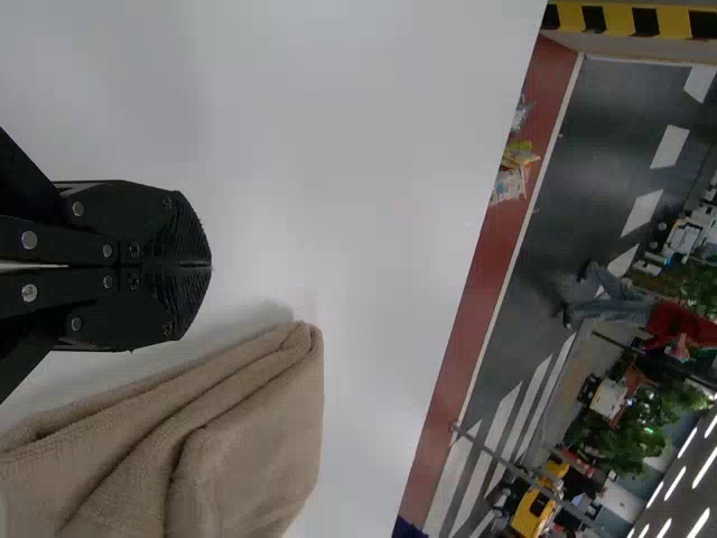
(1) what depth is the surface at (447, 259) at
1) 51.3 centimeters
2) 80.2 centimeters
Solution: 1)
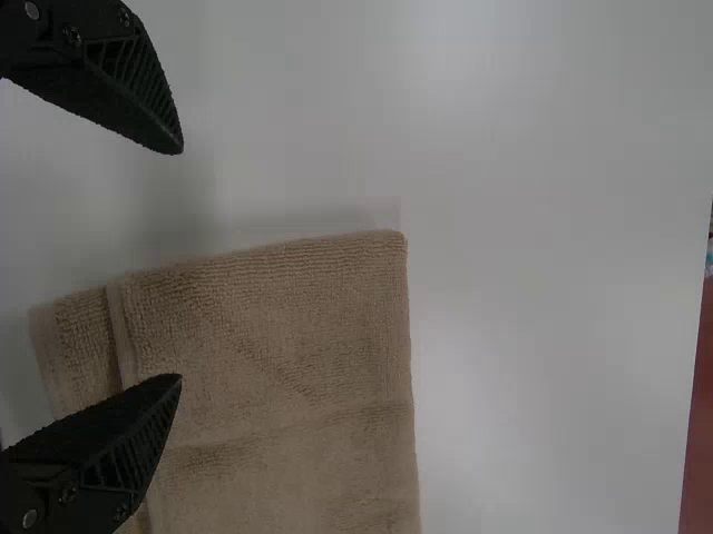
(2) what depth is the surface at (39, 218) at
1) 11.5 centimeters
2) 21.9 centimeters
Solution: 2)
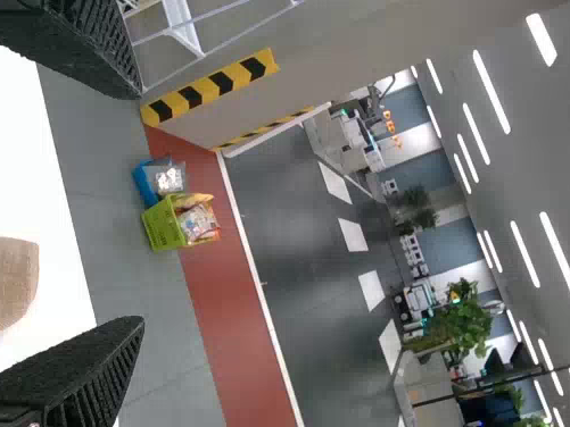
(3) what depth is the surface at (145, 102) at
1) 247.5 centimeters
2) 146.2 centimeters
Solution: 1)
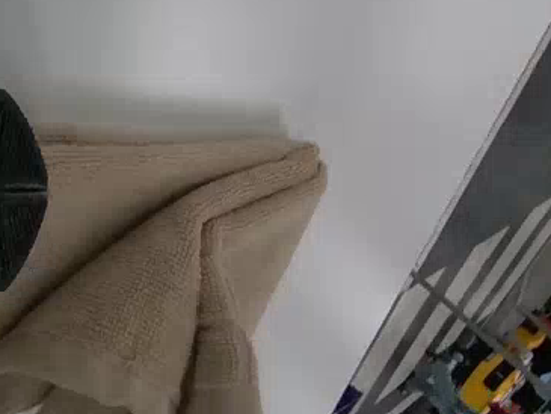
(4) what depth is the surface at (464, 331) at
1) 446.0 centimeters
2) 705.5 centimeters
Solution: 2)
